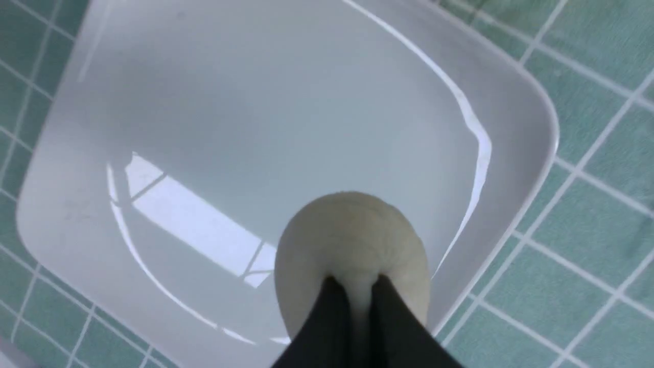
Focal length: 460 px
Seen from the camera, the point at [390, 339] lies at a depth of 3 in.
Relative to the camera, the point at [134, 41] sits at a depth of 10 in.
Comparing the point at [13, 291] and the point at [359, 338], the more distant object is the point at [13, 291].
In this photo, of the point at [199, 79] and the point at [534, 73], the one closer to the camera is the point at [534, 73].
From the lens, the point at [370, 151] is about 10 in away.
